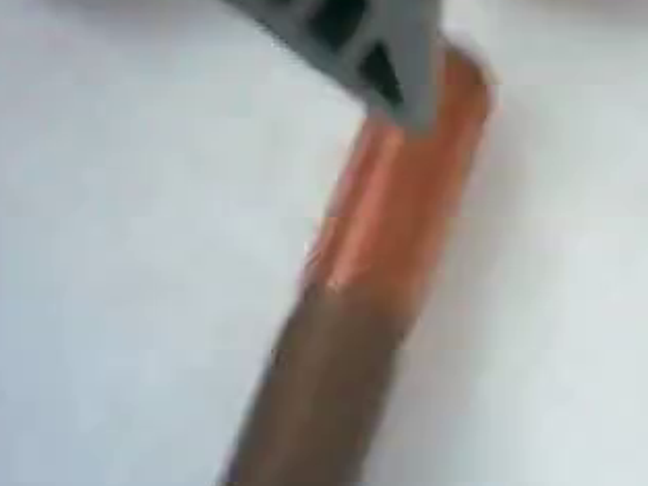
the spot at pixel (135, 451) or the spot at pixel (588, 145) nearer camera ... the spot at pixel (588, 145)
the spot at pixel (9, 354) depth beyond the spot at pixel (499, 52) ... 33 millimetres
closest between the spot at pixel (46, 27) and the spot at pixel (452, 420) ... the spot at pixel (46, 27)
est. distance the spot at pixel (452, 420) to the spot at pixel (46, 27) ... 103 millimetres
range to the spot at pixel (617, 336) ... 175 millimetres
